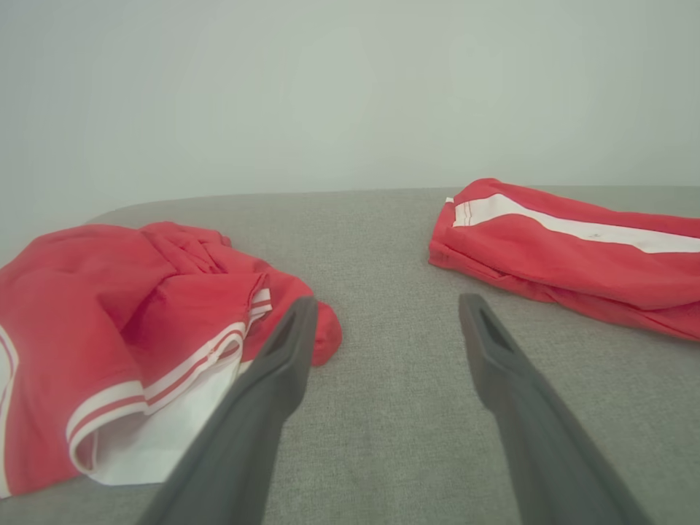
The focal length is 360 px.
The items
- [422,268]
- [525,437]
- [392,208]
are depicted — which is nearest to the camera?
[525,437]

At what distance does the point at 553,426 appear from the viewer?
58 millimetres

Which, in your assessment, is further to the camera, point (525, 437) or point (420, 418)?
point (420, 418)

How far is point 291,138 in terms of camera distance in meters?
0.636

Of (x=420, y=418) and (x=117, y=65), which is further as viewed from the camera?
(x=117, y=65)

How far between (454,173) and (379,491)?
0.600 meters

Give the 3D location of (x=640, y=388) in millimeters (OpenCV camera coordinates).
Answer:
(200, 87, 216)

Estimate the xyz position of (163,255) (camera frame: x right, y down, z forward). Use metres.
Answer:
(-0.145, -0.005, 0.299)

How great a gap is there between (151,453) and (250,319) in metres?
0.090

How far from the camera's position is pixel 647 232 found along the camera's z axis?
305 mm

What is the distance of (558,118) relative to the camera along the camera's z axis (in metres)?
0.616

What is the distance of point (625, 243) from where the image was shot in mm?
298

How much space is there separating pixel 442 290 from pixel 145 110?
0.569 meters

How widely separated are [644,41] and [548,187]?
332 millimetres

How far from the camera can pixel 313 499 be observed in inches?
7.37

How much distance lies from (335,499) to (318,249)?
22.2 centimetres

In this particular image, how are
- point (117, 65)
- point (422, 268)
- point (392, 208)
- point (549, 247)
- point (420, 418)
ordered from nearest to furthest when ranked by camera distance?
point (420, 418) → point (549, 247) → point (422, 268) → point (392, 208) → point (117, 65)

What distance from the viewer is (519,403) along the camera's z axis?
6.5 cm

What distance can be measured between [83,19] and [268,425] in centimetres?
68.7

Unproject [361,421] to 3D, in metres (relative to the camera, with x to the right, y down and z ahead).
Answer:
(0.007, 0.098, 0.216)

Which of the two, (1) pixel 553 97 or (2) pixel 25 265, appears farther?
(1) pixel 553 97

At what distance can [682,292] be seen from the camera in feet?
0.715

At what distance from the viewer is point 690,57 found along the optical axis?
0.552 m
